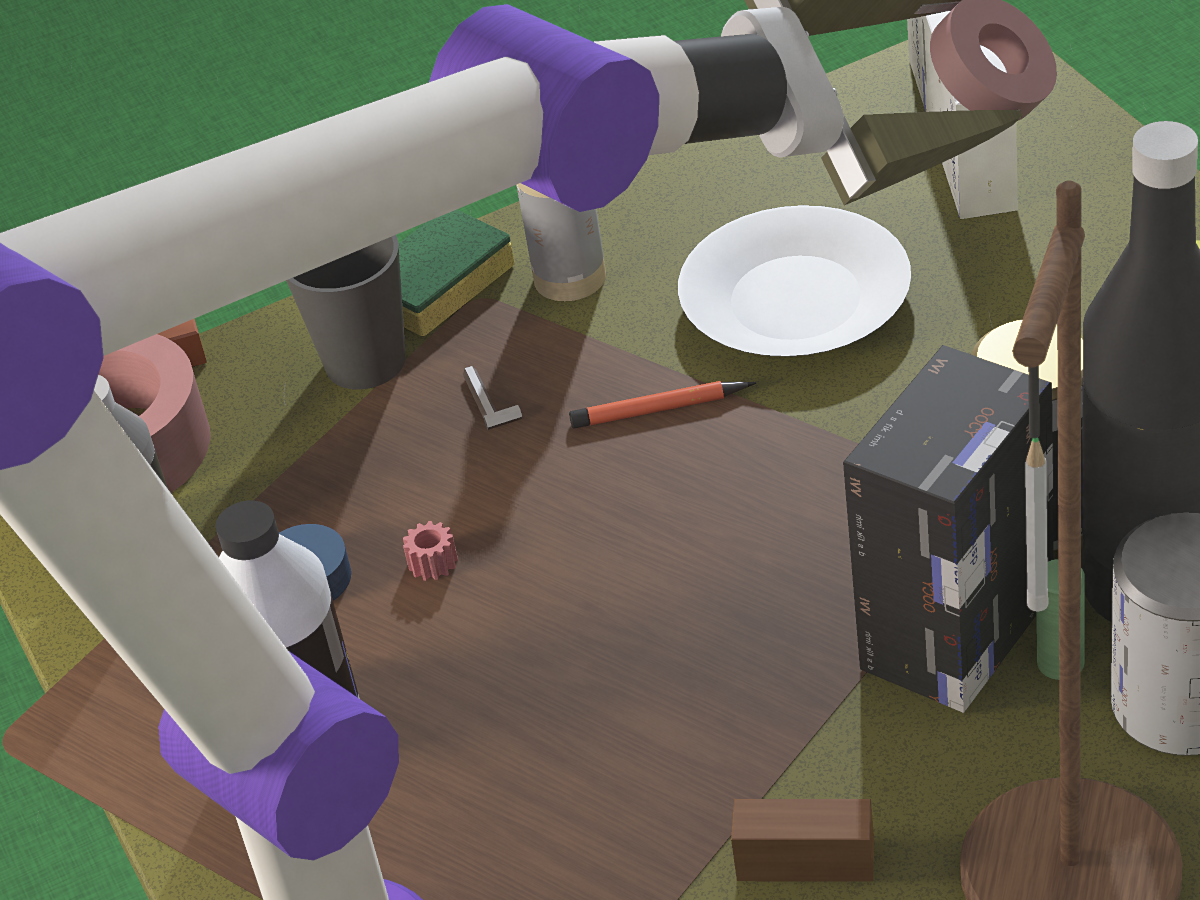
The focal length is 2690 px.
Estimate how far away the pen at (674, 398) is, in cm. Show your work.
Real span ~ 11.4 cm
Edge pixels: (570, 420), (755, 382)
Span in the image = sqrt((755 - 570)**2 + (420 - 382)**2) = 189 px
Depth = focal length * real span / span in the image = 2690 * 11.4 / 189 = 162.3 cm
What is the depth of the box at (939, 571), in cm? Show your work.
Real span ~ 18.7 cm
Edge pixels: (936, 352), (942, 703)
Span in the image = sqrt((942 - 936)**2 + (703 - 352)**2) = 351 px
Depth = focal length * real span / span in the image = 2690 * 18.7 / 351 = 143.3 cm
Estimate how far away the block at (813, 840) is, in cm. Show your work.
Real span ~ 7.0 cm
Edge pixels: (731, 840), (873, 840)
Span in the image = 873 - 731 = 142 px
Depth = focal length * real span / span in the image = 2690 * 7.0 / 142 = 132.6 cm
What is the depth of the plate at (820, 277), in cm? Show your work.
Real span ~ 14.4 cm
Edge pixels: (678, 289), (910, 271)
Span in the image = sqrt((910 - 678)**2 + (289 - 271)**2) = 233 px
Depth = focal length * real span / span in the image = 2690 * 14.4 / 233 = 166.2 cm
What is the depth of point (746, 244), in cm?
170.6
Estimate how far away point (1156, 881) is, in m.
1.308
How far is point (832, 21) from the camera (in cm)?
137.7
